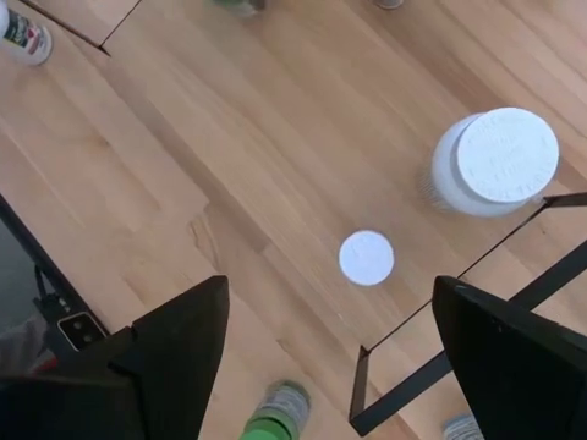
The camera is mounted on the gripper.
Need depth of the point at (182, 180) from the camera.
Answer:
About 441 mm
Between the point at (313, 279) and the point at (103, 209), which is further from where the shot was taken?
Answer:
The point at (103, 209)
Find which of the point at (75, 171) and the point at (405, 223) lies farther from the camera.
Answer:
The point at (75, 171)
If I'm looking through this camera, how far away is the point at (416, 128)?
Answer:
About 345 mm
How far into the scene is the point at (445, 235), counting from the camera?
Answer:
About 340 mm
